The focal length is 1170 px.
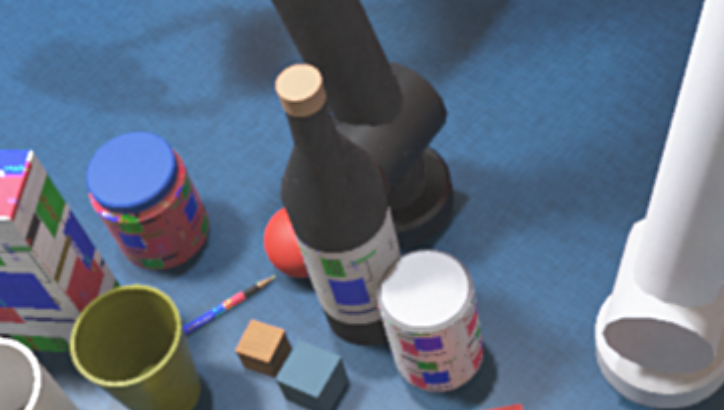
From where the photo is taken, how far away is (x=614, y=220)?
3.385 feet

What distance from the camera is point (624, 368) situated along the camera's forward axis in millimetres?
912

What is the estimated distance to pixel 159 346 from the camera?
1.003m

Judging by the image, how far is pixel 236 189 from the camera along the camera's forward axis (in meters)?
1.118

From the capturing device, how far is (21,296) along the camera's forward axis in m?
0.962

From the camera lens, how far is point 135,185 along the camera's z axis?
1.004 m

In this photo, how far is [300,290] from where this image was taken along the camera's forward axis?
3.418 ft

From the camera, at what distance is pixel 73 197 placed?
3.756ft
